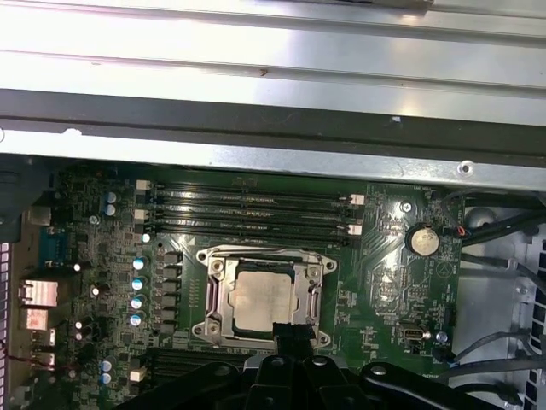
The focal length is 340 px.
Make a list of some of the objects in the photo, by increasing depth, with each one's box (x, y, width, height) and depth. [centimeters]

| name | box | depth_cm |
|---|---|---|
| black cable | [436, 356, 110, 28] | 18.6 |
| silver CPU processor | [192, 245, 145, 105] | 24.5 |
| black cable | [440, 188, 37, 49] | 24.7 |
| green motherboard | [40, 162, 421, 248] | 25.0 |
| black cable | [461, 253, 85, 42] | 25.7 |
| black cable | [453, 331, 77, 32] | 25.8 |
| black cable | [520, 340, 21, 17] | 25.8 |
| black cable | [462, 210, 84, 36] | 25.9 |
| black cable | [454, 383, 69, 23] | 26.0 |
| black cable | [465, 193, 79, 18] | 26.3 |

